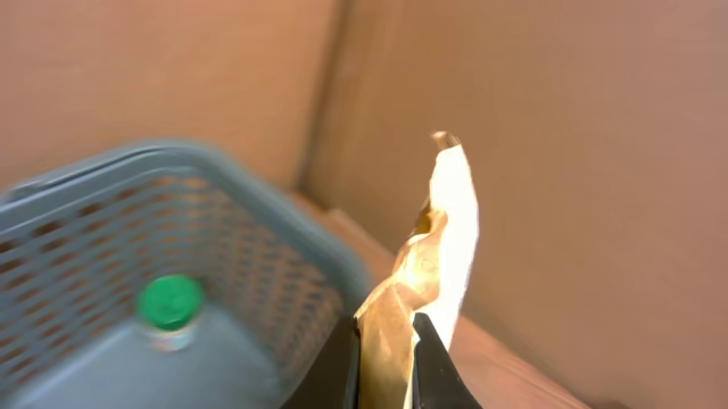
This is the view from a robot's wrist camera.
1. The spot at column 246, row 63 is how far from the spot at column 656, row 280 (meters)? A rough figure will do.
0.63 meters
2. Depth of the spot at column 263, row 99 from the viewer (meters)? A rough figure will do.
0.59 meters
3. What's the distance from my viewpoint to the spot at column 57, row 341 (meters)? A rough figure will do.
0.40 meters
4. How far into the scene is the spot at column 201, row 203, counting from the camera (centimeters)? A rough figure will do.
44 centimeters
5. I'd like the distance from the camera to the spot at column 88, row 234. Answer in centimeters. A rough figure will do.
36 centimeters
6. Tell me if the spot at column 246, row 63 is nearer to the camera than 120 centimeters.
yes
